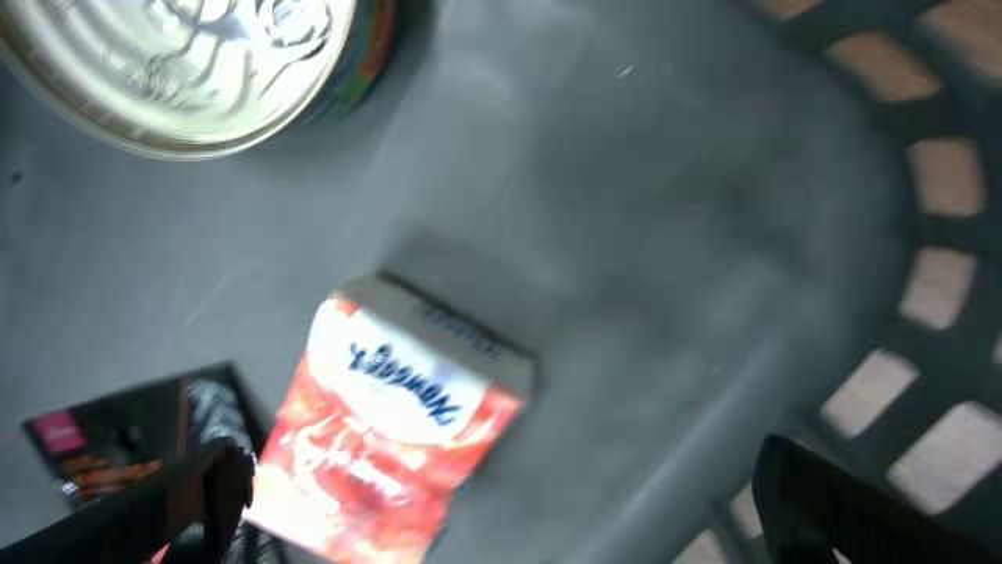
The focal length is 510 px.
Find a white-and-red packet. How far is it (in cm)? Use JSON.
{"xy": [409, 392], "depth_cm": 12.5}
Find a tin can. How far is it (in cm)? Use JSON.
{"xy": [182, 77], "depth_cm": 12.2}
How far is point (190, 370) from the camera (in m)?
0.158
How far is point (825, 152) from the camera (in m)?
0.129
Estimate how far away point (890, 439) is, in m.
0.169
